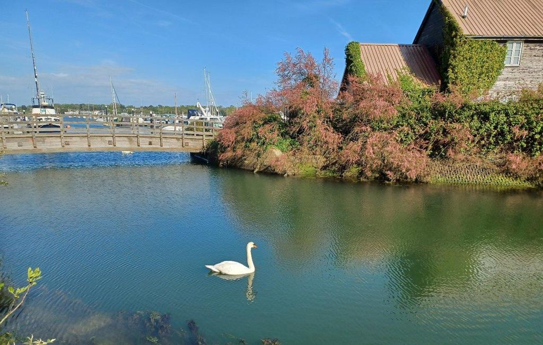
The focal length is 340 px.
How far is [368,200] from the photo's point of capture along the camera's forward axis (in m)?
14.2

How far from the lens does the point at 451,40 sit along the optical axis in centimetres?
2044

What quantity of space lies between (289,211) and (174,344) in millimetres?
7648

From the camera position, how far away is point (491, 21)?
68.5ft

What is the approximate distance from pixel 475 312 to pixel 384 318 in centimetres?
177

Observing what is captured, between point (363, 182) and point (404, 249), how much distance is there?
333 inches

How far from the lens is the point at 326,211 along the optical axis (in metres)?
12.7

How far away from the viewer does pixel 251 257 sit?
8.13 meters

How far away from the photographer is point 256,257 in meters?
8.74

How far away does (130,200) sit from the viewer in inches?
547

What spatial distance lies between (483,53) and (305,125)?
11.5 metres

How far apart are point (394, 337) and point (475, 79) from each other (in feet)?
64.6

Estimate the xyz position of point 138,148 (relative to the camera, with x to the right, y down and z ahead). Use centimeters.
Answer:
(-905, -164, 2306)

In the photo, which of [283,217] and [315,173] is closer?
[283,217]

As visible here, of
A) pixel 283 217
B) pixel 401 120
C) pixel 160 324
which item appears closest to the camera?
pixel 160 324

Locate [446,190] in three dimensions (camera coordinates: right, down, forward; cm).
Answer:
(816, 85, 1580)

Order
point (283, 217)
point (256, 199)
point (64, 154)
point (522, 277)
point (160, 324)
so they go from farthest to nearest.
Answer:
point (64, 154) → point (256, 199) → point (283, 217) → point (522, 277) → point (160, 324)

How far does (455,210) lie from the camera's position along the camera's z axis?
12773 millimetres

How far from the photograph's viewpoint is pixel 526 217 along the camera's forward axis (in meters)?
12.0

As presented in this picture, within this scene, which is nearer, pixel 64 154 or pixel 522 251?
pixel 522 251

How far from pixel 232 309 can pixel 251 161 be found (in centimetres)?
1487

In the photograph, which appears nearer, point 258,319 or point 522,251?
point 258,319

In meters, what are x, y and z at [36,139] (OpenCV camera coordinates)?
(-14.84, -2.06, 21.36)
